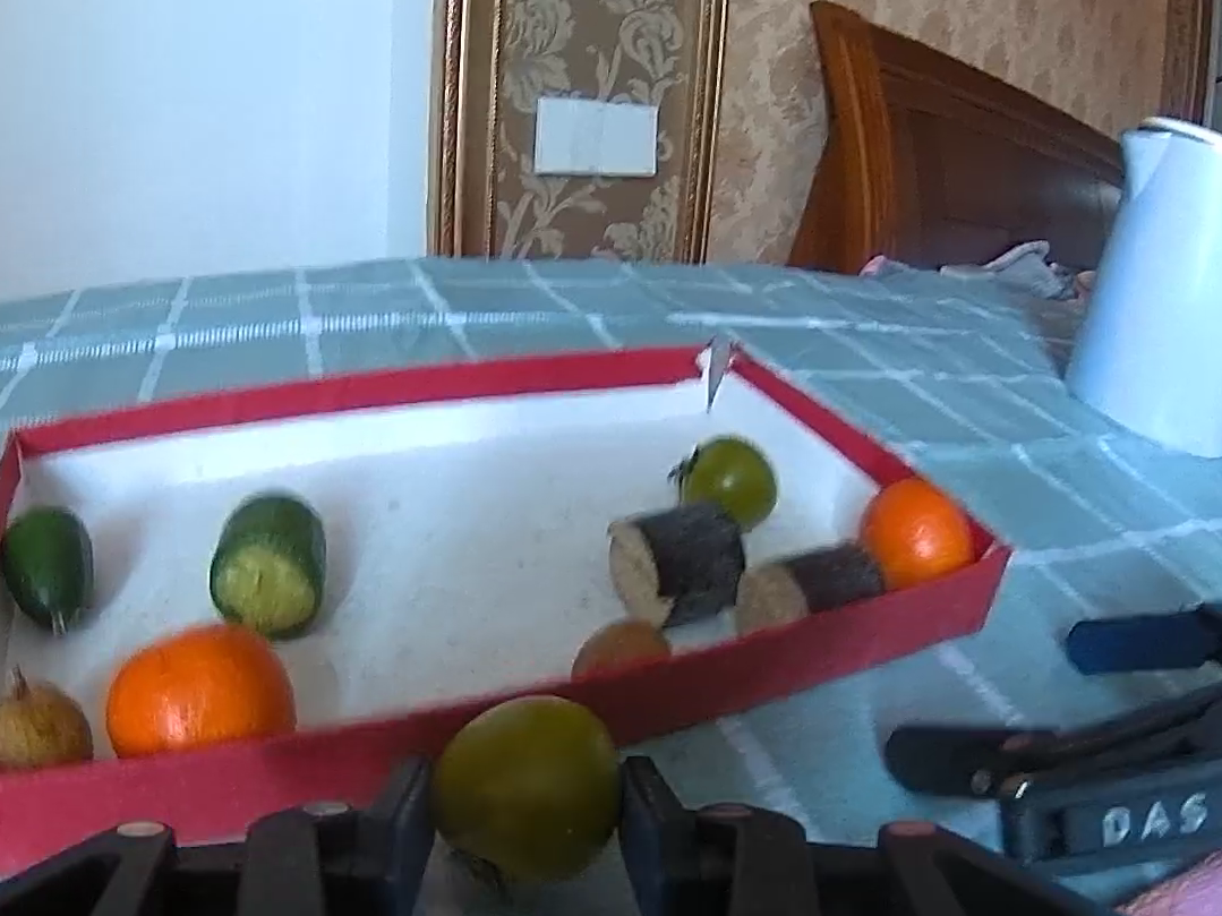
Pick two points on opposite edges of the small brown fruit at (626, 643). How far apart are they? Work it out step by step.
Physical size ≈ 2.3 cm
Edge pixels: (575, 657), (663, 634)
Size in the image = √((663 − 575)² + (657 − 634)²) = 91 px
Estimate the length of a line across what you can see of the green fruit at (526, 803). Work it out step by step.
Physical size ≈ 3.2 cm
Edge pixels: (526, 699), (526, 885)
Size in the image = 885 − 699 = 186 px
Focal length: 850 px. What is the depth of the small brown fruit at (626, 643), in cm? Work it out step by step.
Distance from the camera = focal length × physical size / size in the image = 850 × 2.3 / 91 = 21.5 cm
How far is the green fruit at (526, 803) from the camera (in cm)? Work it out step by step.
Distance from the camera = focal length × physical size / size in the image = 850 × 3.2 / 186 = 14.6 cm
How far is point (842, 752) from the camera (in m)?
0.217
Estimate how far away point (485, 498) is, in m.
0.316
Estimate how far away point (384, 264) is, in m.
0.629
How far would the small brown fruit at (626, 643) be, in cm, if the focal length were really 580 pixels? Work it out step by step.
Distance from the camera = focal length × physical size / size in the image = 580 × 2.3 / 91 = 14.7 cm
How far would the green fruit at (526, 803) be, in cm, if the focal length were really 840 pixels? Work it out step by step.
Distance from the camera = focal length × physical size / size in the image = 840 × 3.2 / 186 = 14.5 cm
